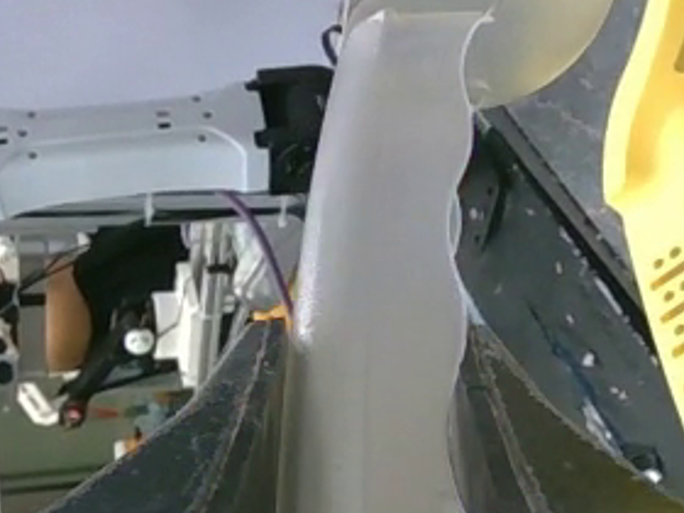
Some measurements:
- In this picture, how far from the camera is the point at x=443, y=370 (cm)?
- 13.1 cm
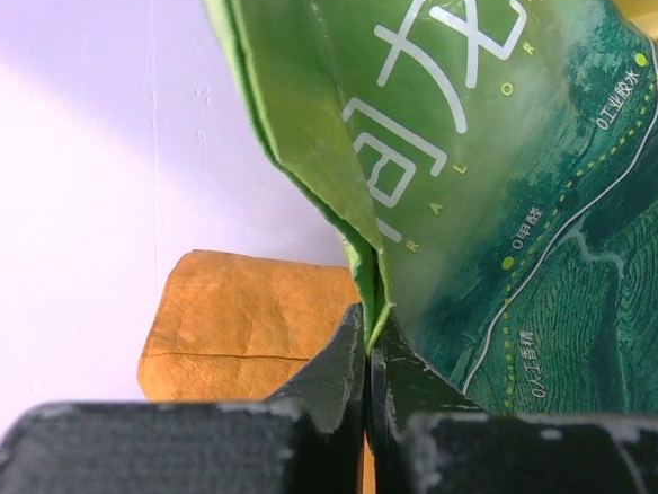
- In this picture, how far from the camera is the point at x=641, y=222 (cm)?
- 18.0 cm
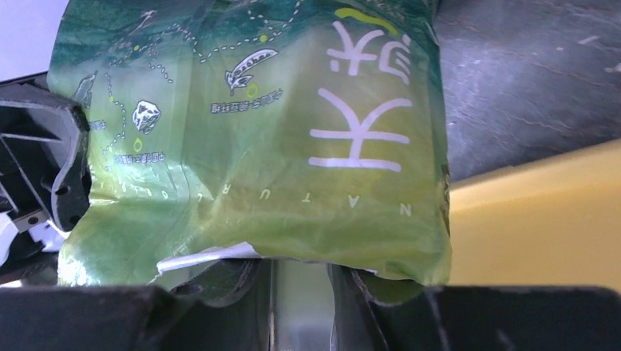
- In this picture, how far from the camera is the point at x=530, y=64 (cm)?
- 21.1 cm
